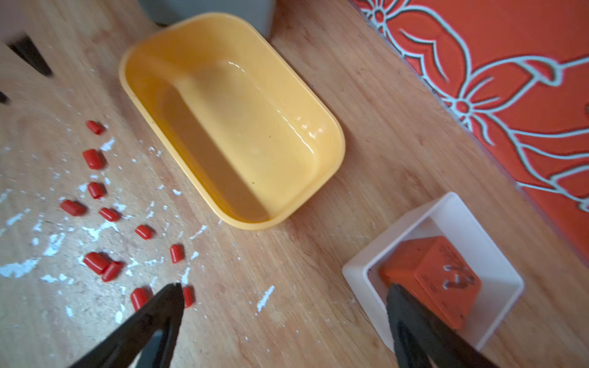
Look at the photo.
[request] I'm checking: the spot at (293, 82) further than 14 centimetres from the camera? Answer in JSON.
[reply] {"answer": true}
[request] I'm checking: the spot at (421, 140) further than 20 centimetres from the camera? Answer in JSON.
[reply] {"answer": true}
[request] I'm checking: the spot at (231, 276) further than 30 centimetres from the camera? Answer in JSON.
[reply] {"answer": false}
